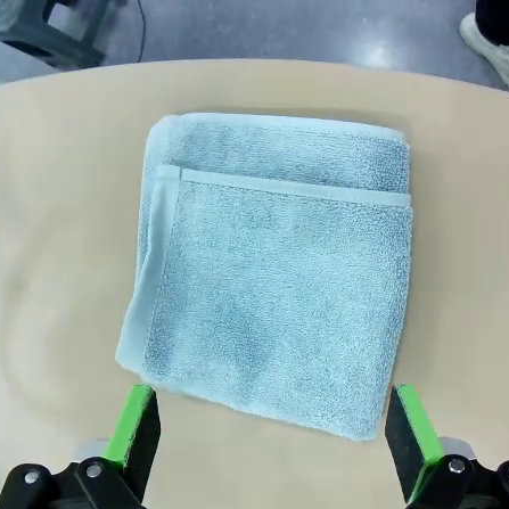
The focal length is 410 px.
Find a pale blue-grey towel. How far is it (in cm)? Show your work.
Pixel: (272, 273)
Endpoints: (249, 412), (291, 118)
Size in pixels = sqrt((291 - 249)^2 + (412 - 118)^2) = 297 px
Actual size: about 19.4 cm
Distance = focal length * actual size / size in pixels = 410 * 19.4 / 297 = 26.8 cm
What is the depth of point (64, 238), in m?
0.327
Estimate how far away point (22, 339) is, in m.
0.375
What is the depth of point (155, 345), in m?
0.286
